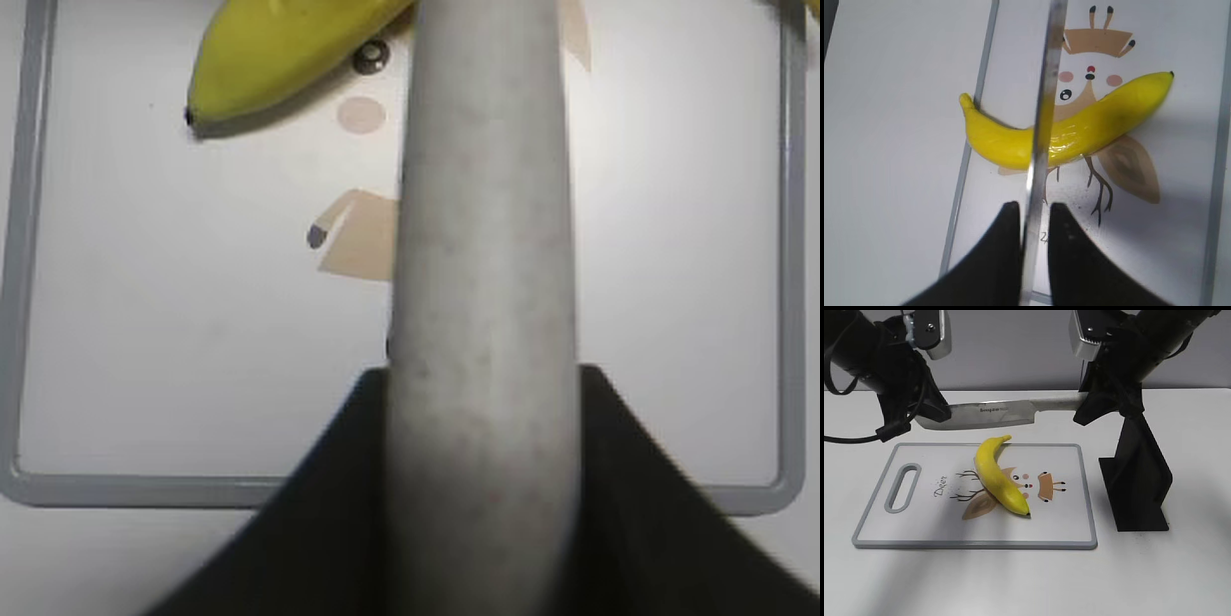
depth of the spot at pixel (602,127)
[centimetres] Just the number.
Answer: 28.0
depth of the spot at pixel (671,76)
[centimetres] Just the number.
Answer: 28.1
depth of the spot at pixel (312,74)
[centimetres] Just the number.
Answer: 26.5
depth of the spot at pixel (172,295)
[centimetres] Just the number.
Answer: 27.9
depth of the spot at pixel (707,253)
[centimetres] Just the number.
Answer: 27.9
depth of the spot at pixel (744,170)
[centimetres] Just the number.
Answer: 28.0
What's the z-distance of the spot at pixel (8,74) from the camera? [centimetres] Just the number.
Answer: 28.6
